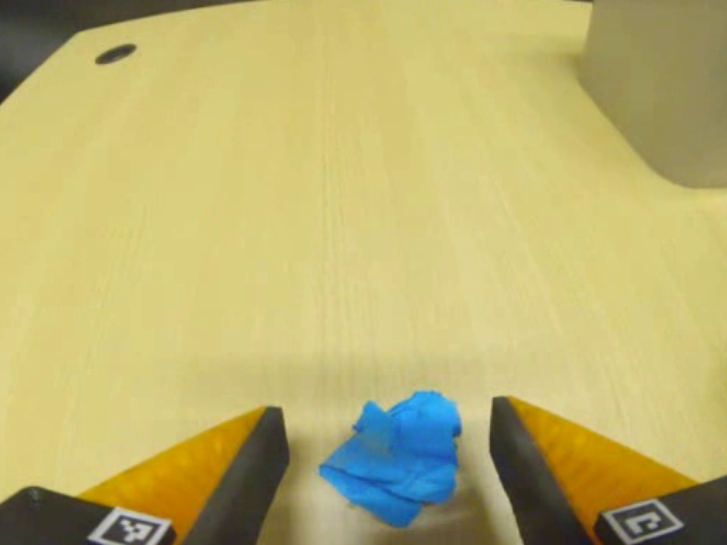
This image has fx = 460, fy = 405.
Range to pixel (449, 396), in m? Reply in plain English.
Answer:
The distance between the lens and pixel (449, 396) is 0.183 m.
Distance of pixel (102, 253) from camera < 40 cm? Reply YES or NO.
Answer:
YES.
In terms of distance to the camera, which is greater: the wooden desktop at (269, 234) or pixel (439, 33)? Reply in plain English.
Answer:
Between the wooden desktop at (269, 234) and pixel (439, 33), the greater distance from the camera belongs to pixel (439, 33).
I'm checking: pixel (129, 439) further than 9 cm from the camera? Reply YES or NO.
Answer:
YES.
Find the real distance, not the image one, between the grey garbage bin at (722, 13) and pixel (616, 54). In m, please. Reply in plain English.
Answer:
The real-world distance between the grey garbage bin at (722, 13) and pixel (616, 54) is approximately 0.115 m.
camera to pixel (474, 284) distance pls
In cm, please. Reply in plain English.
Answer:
Pixel (474, 284) lies at roughly 21.6 cm from the camera.
